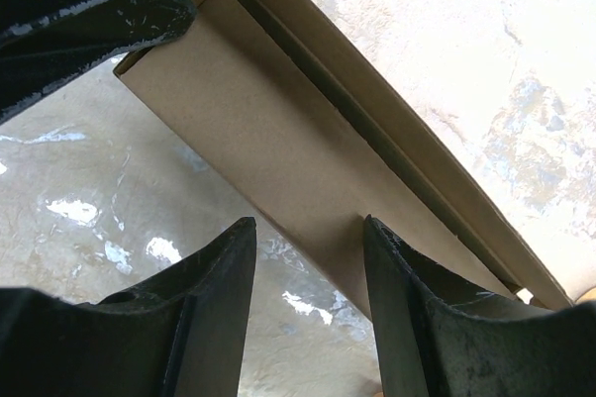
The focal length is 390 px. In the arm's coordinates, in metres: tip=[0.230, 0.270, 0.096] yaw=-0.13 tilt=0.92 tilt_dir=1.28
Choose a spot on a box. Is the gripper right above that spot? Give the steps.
Box: at (265, 89)
Going straight down, the gripper lands at: (308, 226)
Error right in the picture ~ -0.018 m
Error up in the picture ~ 0.049 m
Picture right, in the arm's axes = (cos(yaw), sin(yaw)) = (cos(-0.13), sin(-0.13)) = (0.992, -0.130)
Picture up, in the arm's axes = (-sin(yaw), cos(yaw)) = (0.130, 0.992)
Move = error right * picture right + error up * picture up = -0.018 * (0.992, -0.130) + 0.049 * (0.130, 0.992) = (-0.011, 0.051) m
Target = tip + move = (0.230, 0.270) + (-0.011, 0.051) = (0.219, 0.321) m
Distance to move = sqrt((-0.011)**2 + 0.051**2) = 0.052 m
Lined up (within 0.02 m)? 0.052 >= 0.02, so no
